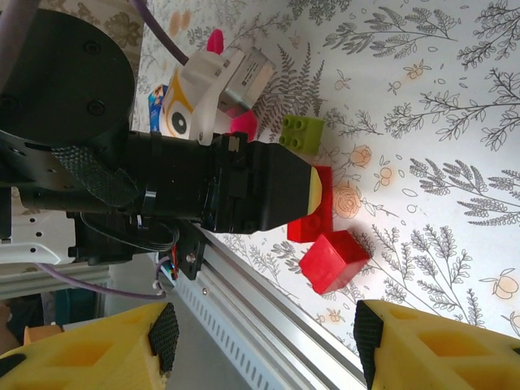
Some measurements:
Prompt: Rejecting the object shown lower in the frame, which of the red lego near (335, 257) or the lime green brick near (301, 137) would be chosen?
Response: the lime green brick

Prompt: With the camera's rightward direction counted as positive, is the sideways correction the gripper needs to line up with the red lego near (335, 257) negative or positive?
Response: positive

